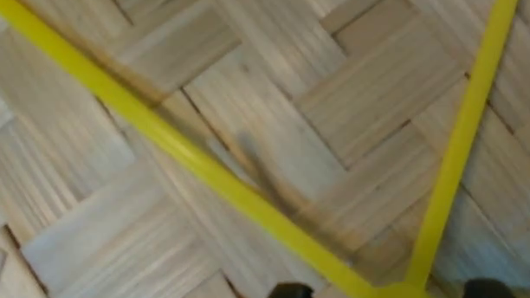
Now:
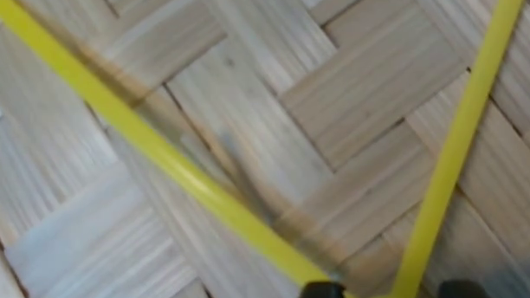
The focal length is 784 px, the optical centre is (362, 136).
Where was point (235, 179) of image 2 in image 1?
moved
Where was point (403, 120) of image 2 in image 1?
moved
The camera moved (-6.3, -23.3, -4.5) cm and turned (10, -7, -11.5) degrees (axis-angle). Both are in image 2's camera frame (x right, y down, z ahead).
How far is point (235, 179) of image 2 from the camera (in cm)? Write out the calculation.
Same point in image 1: it moved, so can't triangulate
Depth by eye ≈ 13.0 cm
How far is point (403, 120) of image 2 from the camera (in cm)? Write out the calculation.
Same point in image 1: it moved, so can't triangulate
Depth by eye ≈ 13.2 cm
